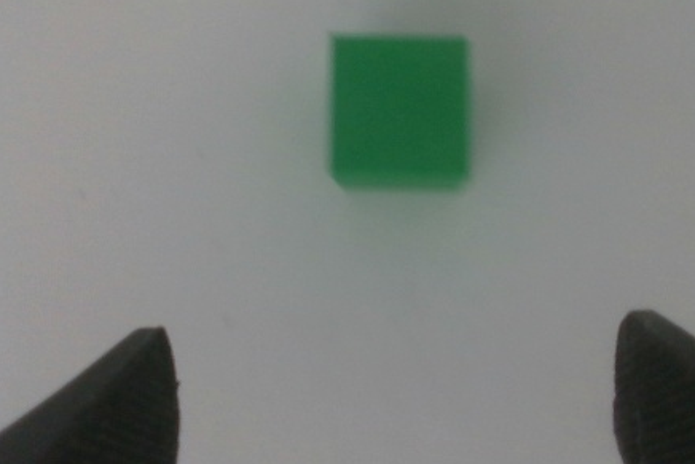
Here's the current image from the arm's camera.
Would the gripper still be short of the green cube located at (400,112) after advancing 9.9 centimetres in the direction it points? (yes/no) yes
